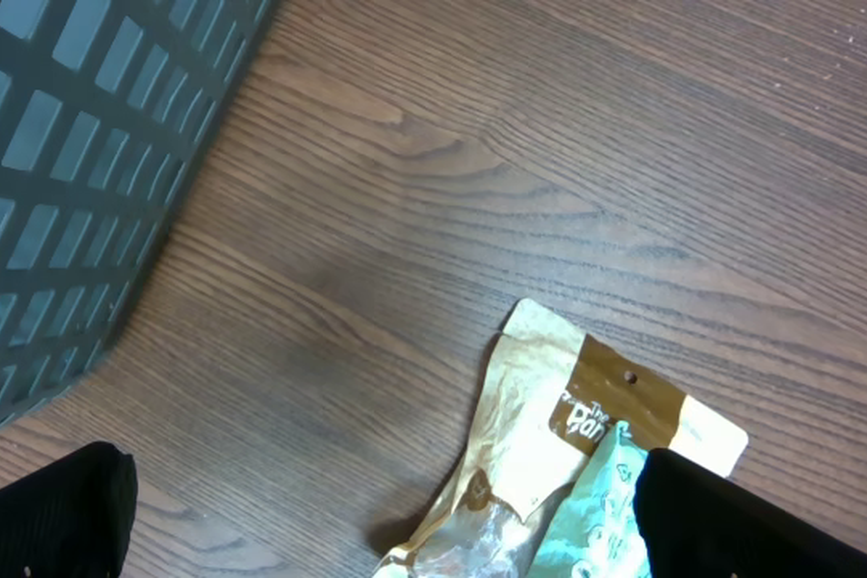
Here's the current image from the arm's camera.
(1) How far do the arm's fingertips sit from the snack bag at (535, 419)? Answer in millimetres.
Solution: 232
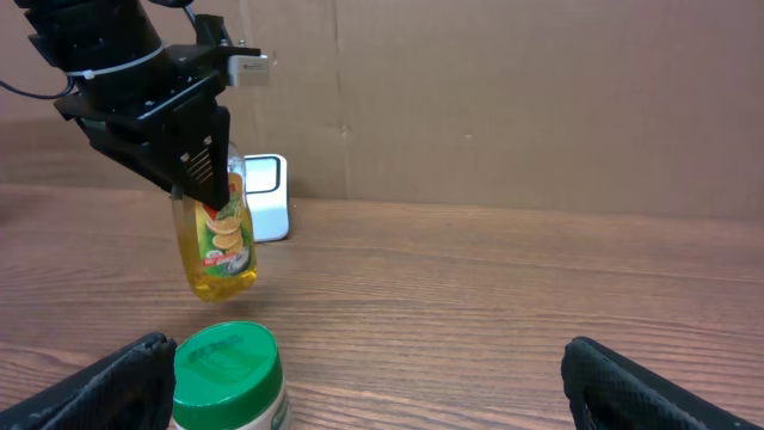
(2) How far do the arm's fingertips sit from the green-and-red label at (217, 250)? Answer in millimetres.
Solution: 266
